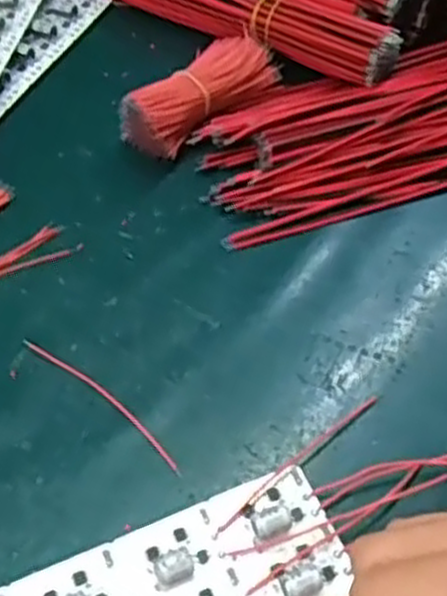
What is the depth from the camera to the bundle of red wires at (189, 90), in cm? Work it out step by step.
Edge pixels: (126, 142), (260, 44)
Physical span across the view ≈ 9.3 cm
Span in the image = √((260 - 126)² + (142 - 44)²) = 166 px
Focal length ≈ 800 px
Depth = focal length × physical span / span in the image = 800 × 9.3 / 166 = 44.8 cm
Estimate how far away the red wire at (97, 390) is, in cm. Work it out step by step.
Edge pixels: (23, 339), (178, 469)
Physical span across the view ≈ 8.7 cm
Span in the image = √((178 - 23)² + (469 - 339)²) = 202 px
Depth = focal length × physical span / span in the image = 800 × 8.7 / 202 = 34.5 cm
